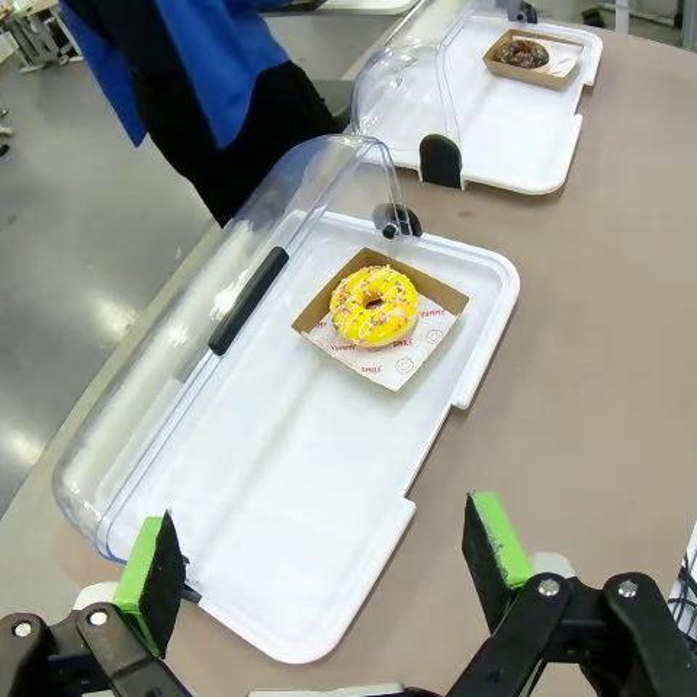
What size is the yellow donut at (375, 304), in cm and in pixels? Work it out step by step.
Real size: about 9.2 cm
Edge pixels: (330, 306), (417, 306)
Apparent size = 417 - 330 = 87 px
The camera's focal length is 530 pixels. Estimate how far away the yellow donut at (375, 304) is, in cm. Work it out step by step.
Depth = focal length * real size / apparent size = 530 * 9.2 / 87 = 56.0 cm
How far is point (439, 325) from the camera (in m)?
0.527
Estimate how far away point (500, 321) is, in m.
0.496
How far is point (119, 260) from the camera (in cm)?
221.7
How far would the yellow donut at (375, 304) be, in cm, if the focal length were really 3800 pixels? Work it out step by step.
Depth = focal length * real size / apparent size = 3800 * 9.2 / 87 = 401.8 cm
